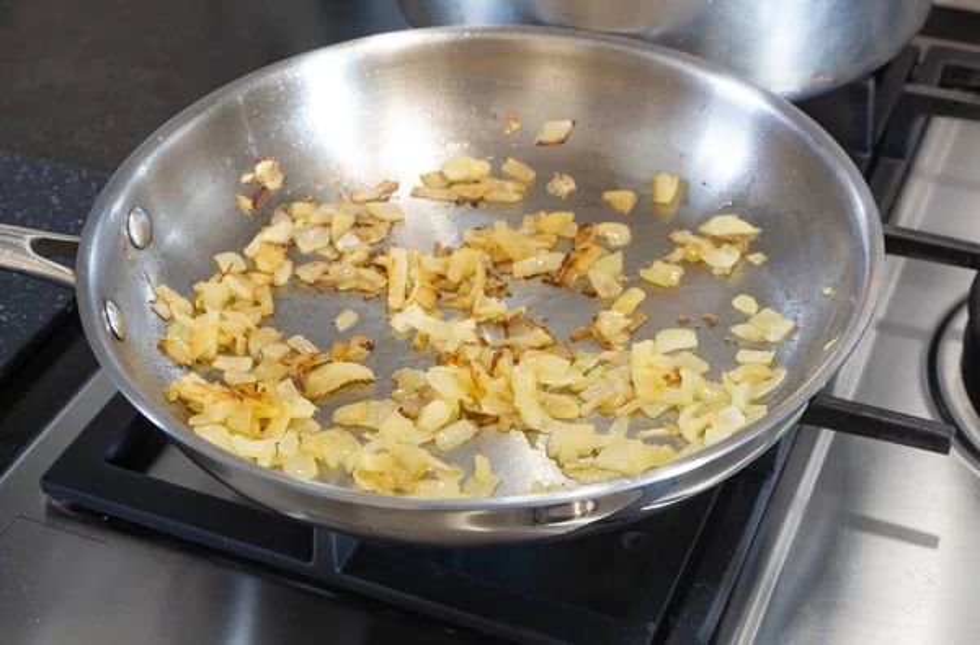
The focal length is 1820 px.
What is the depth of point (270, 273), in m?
0.699
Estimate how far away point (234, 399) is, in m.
0.625
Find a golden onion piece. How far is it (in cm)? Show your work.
Pixel: (334, 378)
Edge pixels: (302, 386), (369, 369)
Apparent size = √((369 - 302)² + (386 - 369)²) = 69 px
Physical size ≈ 2.4 cm
Distance = focal length × physical size / apparent size = 1820 × 2.4 / 69 = 63.3 cm
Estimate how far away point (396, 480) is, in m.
0.598
